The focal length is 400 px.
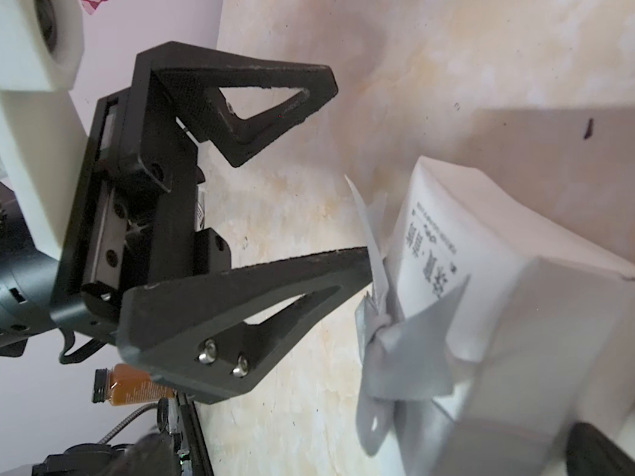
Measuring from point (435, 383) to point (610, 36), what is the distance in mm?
106

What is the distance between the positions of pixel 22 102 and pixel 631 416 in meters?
0.19

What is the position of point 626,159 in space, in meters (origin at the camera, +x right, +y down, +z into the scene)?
(0.087, -0.020, 0.101)

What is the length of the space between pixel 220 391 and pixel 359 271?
67mm

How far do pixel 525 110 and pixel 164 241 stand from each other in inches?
5.73

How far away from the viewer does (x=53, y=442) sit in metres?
0.75

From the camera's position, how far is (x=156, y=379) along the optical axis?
0.14 m

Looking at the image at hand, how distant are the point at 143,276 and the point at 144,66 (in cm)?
8.8

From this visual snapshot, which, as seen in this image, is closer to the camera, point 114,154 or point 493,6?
point 493,6

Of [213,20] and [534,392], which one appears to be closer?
[534,392]

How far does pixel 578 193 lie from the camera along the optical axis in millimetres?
113

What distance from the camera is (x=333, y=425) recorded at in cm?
23.6

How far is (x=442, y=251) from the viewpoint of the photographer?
9.6 centimetres

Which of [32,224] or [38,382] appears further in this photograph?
[38,382]

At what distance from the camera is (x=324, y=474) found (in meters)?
0.24

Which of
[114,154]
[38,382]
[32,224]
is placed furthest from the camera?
[38,382]

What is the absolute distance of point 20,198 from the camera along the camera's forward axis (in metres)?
0.14

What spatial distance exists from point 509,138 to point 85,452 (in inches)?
19.21

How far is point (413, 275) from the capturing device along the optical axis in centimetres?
10.9

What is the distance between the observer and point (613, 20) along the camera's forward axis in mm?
107

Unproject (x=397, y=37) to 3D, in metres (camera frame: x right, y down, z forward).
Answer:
(0.043, -0.098, 0.205)

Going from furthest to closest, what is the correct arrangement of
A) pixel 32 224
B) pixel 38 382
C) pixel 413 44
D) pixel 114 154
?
pixel 38 382 > pixel 413 44 > pixel 114 154 > pixel 32 224

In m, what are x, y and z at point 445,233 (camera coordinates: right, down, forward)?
(0.032, -0.001, 0.097)
